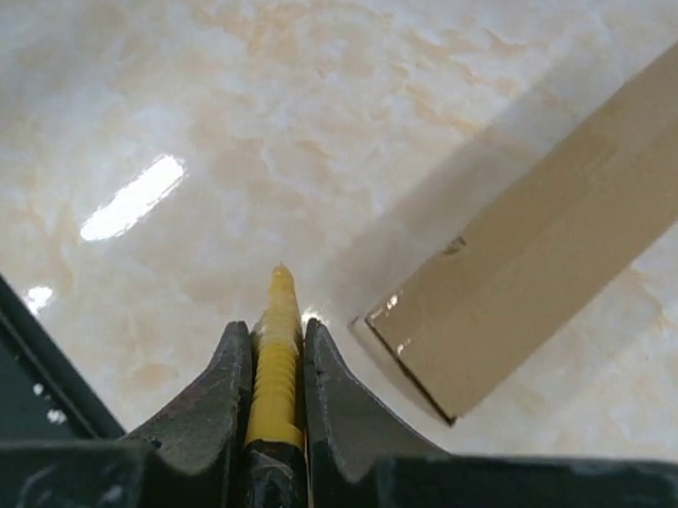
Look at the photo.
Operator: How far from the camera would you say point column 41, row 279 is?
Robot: Approximately 0.306m
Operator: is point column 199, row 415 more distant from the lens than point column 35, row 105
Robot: No
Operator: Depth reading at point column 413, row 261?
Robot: Approximately 0.313m
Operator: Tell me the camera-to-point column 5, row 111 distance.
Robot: Approximately 0.324m
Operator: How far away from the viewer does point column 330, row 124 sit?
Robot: Approximately 0.327m
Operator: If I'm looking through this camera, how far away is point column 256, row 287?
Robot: Approximately 0.308m
